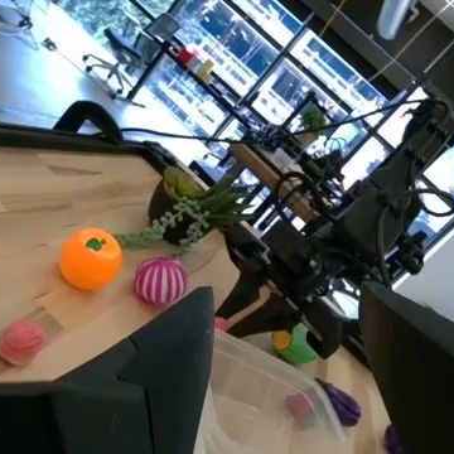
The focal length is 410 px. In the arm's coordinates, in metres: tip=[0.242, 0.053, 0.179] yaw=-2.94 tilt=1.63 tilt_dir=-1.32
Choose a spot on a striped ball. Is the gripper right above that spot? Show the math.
Striped ball: pixel (160, 281)
Where the gripper would land: below the picture
Offset right in the picture: about 0.001 m
Offset up in the picture: about 0.279 m
Picture right, in the arm's axes = (cos(yaw), sin(yaw)) = (cos(-2.94), sin(-2.94)) = (-0.980, -0.200)
Picture up, in the arm's axes = (-sin(yaw), cos(yaw)) = (0.200, -0.980)
Move = offset right * picture right + offset up * picture up = 0.001 * (-0.980, -0.200) + 0.279 * (0.200, -0.980) = (0.055, -0.274) m
Target = tip + move = (0.242, 0.053) + (0.055, -0.274) = (0.297, -0.221) m
Length of the move = sqrt(0.055^2 + (-0.274)^2) = 0.279 m
Lined up (within 0.02 m)? 0.279 >= 0.02, so no
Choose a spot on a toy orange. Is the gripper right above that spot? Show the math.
Toy orange: pixel (90, 262)
Where the gripper would land: below the picture
Offset right in the picture: about -0.061 m
Offset up in the picture: about 0.228 m
Picture right, in the arm's axes = (cos(yaw), sin(yaw)) = (cos(-2.94), sin(-2.94)) = (-0.980, -0.200)
Picture up, in the arm's axes = (-sin(yaw), cos(yaw)) = (0.200, -0.980)
Move = offset right * picture right + offset up * picture up = -0.061 * (-0.980, -0.200) + 0.228 * (0.200, -0.980) = (0.105, -0.211) m
Target = tip + move = (0.242, 0.053) + (0.105, -0.211) = (0.347, -0.158) m
Length of the move = sqrt(0.105^2 + (-0.211)^2) = 0.236 m
Lined up (within 0.02 m)? 0.236 >= 0.02, so no
